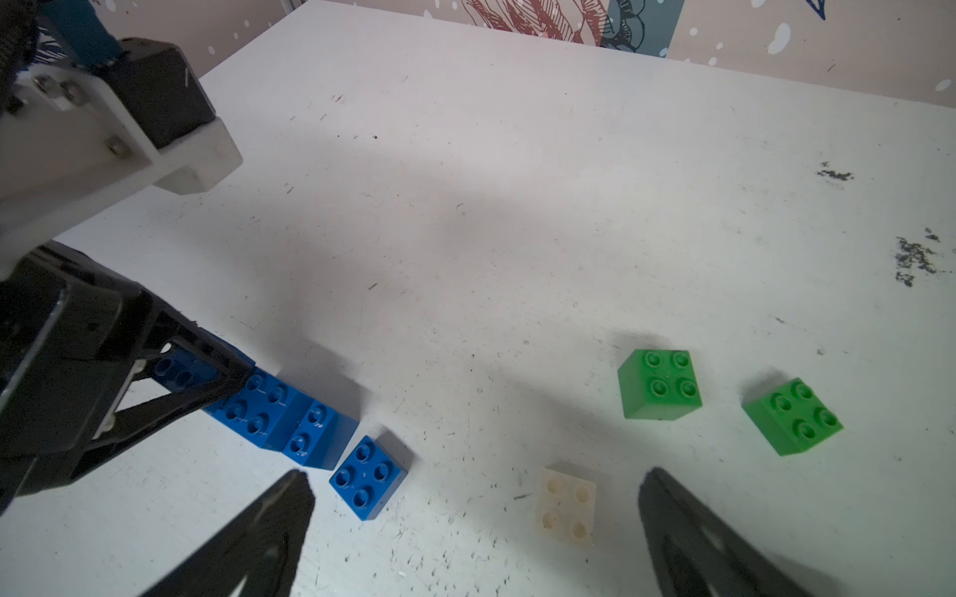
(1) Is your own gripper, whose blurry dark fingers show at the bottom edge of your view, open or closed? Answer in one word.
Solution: Open
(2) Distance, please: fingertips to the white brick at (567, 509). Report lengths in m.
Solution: 0.119 m
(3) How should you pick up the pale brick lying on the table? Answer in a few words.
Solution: Grip its opposite sides gently
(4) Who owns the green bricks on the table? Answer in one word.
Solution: Unknown
